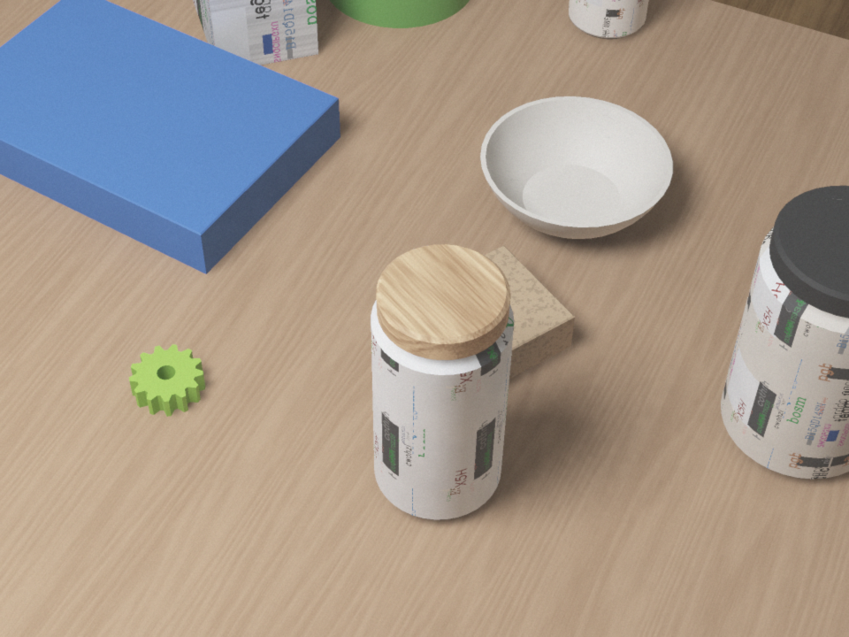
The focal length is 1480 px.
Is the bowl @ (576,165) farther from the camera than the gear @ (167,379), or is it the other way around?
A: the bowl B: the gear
A
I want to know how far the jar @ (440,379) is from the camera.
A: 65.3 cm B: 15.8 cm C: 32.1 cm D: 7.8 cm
A
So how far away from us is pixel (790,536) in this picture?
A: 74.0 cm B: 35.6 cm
A
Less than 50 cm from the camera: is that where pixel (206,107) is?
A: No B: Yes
A
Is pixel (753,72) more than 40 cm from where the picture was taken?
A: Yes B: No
A
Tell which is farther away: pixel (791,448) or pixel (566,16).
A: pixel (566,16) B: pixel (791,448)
A
